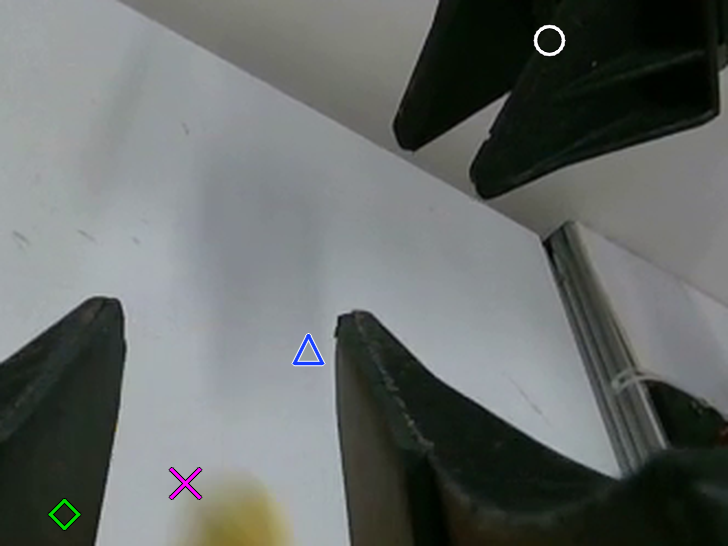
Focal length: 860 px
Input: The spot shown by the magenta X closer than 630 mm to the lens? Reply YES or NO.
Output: YES
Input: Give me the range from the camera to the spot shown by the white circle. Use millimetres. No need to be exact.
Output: About 265 mm
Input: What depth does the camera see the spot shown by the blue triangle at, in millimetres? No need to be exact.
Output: About 471 mm
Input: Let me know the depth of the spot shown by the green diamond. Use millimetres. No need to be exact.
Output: About 109 mm
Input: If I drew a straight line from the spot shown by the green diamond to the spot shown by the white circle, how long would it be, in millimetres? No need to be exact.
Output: About 209 mm
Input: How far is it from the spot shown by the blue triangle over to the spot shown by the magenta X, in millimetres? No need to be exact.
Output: About 129 mm
